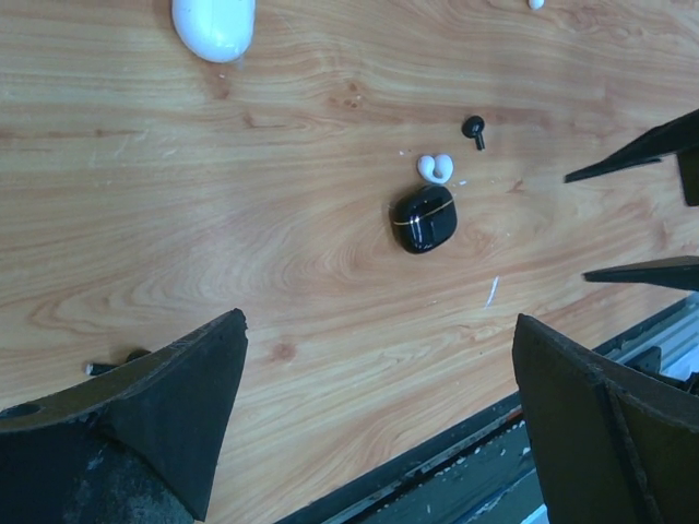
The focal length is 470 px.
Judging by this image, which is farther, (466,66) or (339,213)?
(466,66)

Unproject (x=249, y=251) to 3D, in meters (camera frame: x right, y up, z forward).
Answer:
(-0.058, 0.006, 0.284)

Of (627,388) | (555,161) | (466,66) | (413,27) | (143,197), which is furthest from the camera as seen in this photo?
(555,161)

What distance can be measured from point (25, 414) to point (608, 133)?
1.915 feet

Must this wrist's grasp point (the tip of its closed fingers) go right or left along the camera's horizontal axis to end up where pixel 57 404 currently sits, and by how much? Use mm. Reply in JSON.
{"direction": "left", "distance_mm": 57}

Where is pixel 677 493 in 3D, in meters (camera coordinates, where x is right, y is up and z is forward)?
(0.047, -0.034, 0.064)

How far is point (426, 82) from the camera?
1.143 feet

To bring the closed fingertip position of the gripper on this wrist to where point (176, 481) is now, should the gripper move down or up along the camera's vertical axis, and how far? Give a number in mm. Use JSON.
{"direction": "down", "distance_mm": 27}

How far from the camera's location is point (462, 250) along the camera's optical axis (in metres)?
0.393

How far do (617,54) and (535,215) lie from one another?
22.8 centimetres

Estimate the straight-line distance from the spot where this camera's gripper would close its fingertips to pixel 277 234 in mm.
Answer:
158

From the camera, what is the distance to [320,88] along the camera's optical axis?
0.298m

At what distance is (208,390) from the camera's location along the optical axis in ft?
0.387

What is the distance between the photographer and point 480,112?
1.265ft

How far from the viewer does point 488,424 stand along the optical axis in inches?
17.65

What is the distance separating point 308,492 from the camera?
0.328 metres

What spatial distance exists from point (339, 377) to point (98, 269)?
16.7 centimetres

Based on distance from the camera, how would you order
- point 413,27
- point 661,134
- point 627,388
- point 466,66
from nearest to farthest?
point 627,388
point 661,134
point 413,27
point 466,66

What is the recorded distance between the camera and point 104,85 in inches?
9.12

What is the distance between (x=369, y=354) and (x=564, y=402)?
0.247 m

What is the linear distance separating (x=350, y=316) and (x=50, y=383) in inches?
6.90

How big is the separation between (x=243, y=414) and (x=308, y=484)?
3.10 inches

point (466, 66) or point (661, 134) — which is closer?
point (661, 134)

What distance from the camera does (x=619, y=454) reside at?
80 millimetres

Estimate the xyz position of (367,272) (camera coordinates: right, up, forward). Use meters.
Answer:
(0.013, -0.007, 0.336)

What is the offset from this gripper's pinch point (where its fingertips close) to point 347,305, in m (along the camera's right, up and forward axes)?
(-0.010, -0.011, 0.181)

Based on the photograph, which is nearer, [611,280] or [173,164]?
[173,164]
